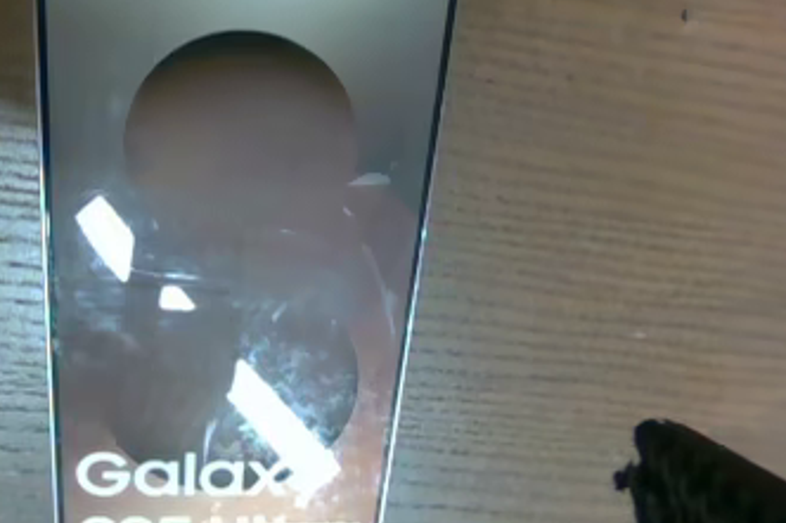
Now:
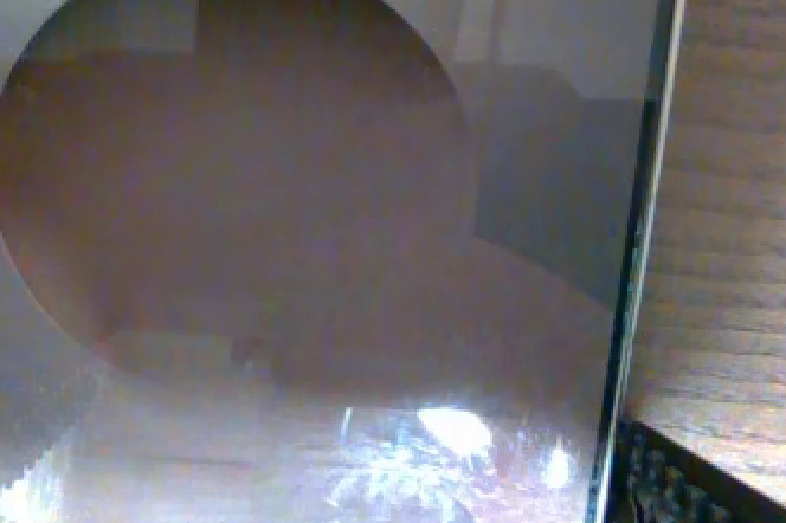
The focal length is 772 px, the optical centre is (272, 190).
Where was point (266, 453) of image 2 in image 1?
[240, 293]
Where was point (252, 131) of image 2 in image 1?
[253, 117]
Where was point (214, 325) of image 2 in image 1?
[221, 218]
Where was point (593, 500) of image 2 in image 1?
[408, 328]
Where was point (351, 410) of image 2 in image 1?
[287, 270]
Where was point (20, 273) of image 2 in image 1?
[124, 183]
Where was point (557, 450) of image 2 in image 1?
[390, 293]
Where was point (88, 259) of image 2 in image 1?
[161, 177]
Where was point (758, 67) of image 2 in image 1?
[490, 107]
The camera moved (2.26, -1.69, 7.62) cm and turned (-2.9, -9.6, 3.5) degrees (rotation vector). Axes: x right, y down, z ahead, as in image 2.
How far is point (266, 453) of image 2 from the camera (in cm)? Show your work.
Match in image 1: (240, 293)
Lens distortion: small
With the camera's turn undone = (240, 293) rotated by (2.9, 9.6, -3.5) degrees = (375, 252)
Disparity in y = 252 − 453 = -201 px
Pixels from centre = 252 − 190 = 62 px
Depth = (focal length × move down − pixels from centre × move ahead) / disparity = (772 × (-1.69) − 62 × 7.62) / (-201) = (-1304.68 − 472.44) / (-201) = -1777.12 / (-201) = 8.8 cm
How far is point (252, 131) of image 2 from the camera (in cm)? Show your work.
Match in image 1: (253, 117)
Lens distortion: small
With the camera's turn undone = (253, 117) rotated by (2.9, 9.6, -3.5) degrees = (378, 74)
Disparity in x = 378 − 252 = 126 px
Pixels from centre = 378 − 272 = 106 px
Depth = (focal length × move right − pixels from centre × move ahead) / disparity = (772 × 2.26 − 106 × 7.62) / 126 = (1744.72 − 807.72) / 126 = 937 / 126 = 7.4 cm
